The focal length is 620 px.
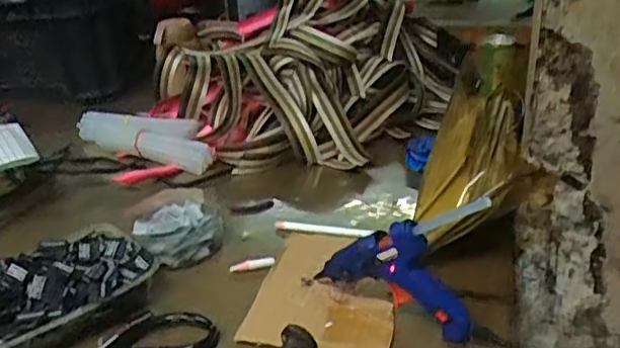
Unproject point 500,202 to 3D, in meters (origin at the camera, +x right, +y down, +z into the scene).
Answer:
(0.172, 0.026, 0.553)

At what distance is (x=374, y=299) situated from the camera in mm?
550

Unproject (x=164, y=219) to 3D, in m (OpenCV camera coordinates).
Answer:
(-0.160, 0.050, 0.678)

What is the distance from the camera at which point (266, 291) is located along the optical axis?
0.572 metres

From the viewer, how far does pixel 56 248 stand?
59.1 cm

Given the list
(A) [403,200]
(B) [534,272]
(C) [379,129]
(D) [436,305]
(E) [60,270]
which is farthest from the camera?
(C) [379,129]

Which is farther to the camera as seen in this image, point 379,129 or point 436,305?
point 379,129

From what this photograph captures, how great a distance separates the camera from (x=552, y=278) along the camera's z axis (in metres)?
0.604

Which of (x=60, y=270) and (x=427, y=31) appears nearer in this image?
(x=60, y=270)

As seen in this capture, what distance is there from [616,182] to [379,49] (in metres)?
0.544

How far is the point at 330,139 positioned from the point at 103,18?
50.7cm

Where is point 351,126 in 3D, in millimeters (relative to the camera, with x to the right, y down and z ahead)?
(57, -65, 851)

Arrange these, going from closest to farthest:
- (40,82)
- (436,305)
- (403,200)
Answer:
(436,305) < (403,200) < (40,82)

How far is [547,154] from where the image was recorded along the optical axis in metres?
0.524

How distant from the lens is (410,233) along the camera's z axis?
0.495m

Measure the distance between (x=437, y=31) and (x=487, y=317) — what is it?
691 mm

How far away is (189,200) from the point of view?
69.2 centimetres

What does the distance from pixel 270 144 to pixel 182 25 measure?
1.177 ft

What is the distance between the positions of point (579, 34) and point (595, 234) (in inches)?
6.71

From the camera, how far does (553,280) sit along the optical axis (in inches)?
23.82

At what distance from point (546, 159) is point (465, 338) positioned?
16.8cm

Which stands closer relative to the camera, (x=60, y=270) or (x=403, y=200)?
(x=60, y=270)

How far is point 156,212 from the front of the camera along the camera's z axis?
0.689 meters
